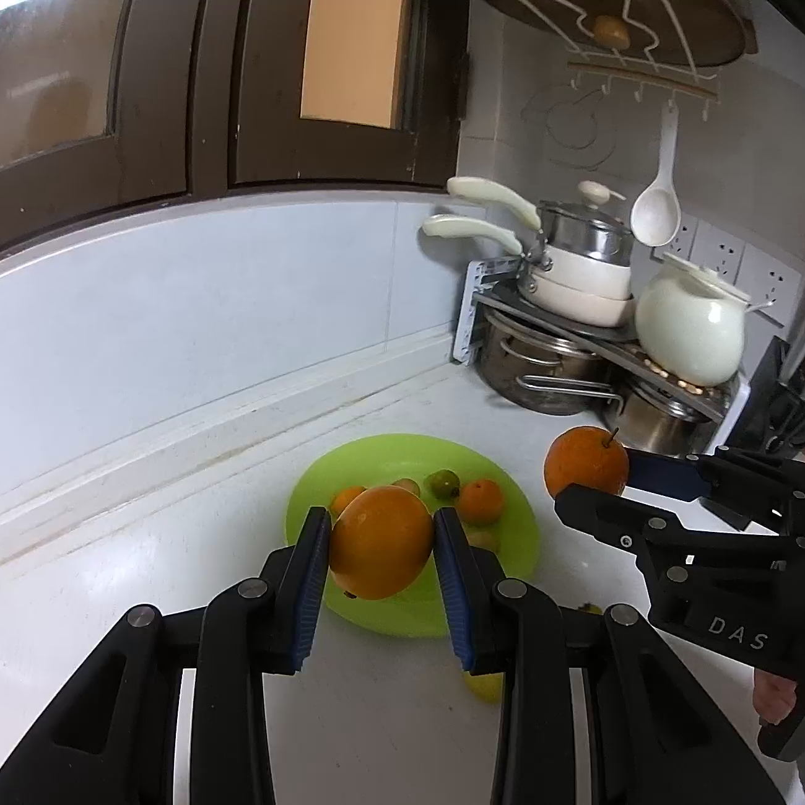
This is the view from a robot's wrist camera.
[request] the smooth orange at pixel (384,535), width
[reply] Something like 2.9 centimeters.
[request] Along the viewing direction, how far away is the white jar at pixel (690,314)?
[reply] I'd say 29.5 centimeters.
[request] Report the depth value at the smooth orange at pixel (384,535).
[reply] Approximately 10.4 centimeters.
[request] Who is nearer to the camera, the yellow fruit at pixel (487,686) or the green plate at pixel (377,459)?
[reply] The yellow fruit is closest.
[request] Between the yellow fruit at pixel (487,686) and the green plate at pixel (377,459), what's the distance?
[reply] Estimated: 24.0 centimeters.
